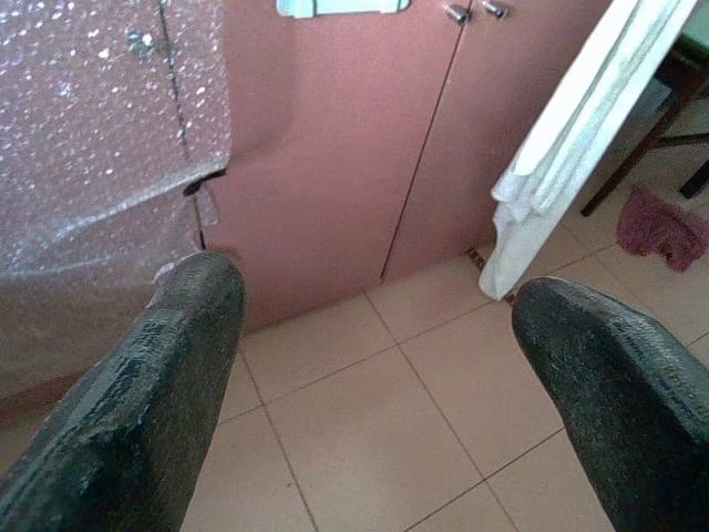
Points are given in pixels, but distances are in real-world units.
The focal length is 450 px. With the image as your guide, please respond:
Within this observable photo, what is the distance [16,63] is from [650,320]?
0.374 m

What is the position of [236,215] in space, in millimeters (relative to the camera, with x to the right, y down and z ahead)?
(-164, -65, 600)

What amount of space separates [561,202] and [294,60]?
541mm

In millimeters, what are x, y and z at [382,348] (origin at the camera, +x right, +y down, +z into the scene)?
(49, 171, 909)

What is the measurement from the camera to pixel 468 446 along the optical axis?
83.5cm

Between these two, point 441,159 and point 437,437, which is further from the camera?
point 437,437

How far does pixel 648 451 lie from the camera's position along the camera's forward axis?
0.064 metres

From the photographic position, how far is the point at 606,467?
0.239ft

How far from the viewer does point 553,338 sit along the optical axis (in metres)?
0.089

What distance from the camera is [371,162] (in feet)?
2.172

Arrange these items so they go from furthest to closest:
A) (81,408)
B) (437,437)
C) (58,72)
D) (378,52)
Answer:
(437,437), (378,52), (58,72), (81,408)

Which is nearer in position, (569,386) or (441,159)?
(569,386)

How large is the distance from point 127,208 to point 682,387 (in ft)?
1.677

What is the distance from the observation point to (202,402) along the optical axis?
0.074 m

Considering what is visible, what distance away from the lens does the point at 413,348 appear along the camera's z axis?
91.8 cm

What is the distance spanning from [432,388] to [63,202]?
0.700 metres

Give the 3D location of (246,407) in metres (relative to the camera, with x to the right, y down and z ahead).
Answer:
(-0.207, 0.265, 0.827)

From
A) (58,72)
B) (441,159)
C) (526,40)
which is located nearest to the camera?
(58,72)

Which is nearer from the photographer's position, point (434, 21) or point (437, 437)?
point (434, 21)

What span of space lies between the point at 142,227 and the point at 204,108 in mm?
207

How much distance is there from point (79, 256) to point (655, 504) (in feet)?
1.838

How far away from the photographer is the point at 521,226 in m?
0.856

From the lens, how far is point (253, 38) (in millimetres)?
421
